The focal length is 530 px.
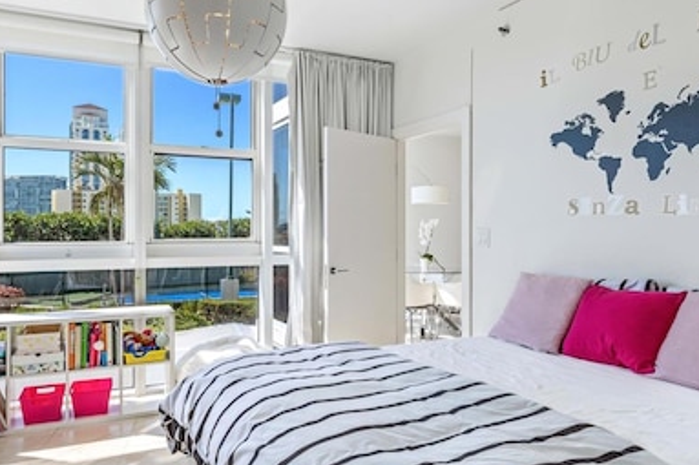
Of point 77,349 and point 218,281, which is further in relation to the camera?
point 218,281

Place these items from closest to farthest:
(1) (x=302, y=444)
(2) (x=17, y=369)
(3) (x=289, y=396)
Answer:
(1) (x=302, y=444)
(3) (x=289, y=396)
(2) (x=17, y=369)

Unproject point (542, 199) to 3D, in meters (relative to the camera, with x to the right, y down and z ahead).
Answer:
(1.10, -0.19, 3.18)

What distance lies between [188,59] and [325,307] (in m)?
2.59

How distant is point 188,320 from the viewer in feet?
13.1

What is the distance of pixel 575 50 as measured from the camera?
3009mm

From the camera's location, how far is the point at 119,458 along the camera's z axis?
8.98ft

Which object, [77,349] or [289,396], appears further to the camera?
[77,349]

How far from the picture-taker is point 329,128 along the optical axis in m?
3.97

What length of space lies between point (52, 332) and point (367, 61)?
3117mm

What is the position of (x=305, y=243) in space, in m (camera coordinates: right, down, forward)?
(-0.35, 0.09, 4.05)

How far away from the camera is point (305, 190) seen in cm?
407

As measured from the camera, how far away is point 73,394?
10.6ft

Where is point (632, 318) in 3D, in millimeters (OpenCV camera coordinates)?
(1223, 378, 2425)

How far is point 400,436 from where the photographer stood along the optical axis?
1.41 metres

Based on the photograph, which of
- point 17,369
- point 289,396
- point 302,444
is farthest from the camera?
point 17,369

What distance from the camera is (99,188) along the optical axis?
3684 millimetres

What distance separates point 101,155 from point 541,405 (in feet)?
10.9

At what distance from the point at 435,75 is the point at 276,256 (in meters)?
1.84

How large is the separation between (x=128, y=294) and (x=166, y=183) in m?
0.88

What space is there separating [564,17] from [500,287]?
5.26 ft

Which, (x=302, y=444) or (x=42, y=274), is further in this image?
(x=42, y=274)

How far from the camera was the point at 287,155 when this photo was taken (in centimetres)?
419
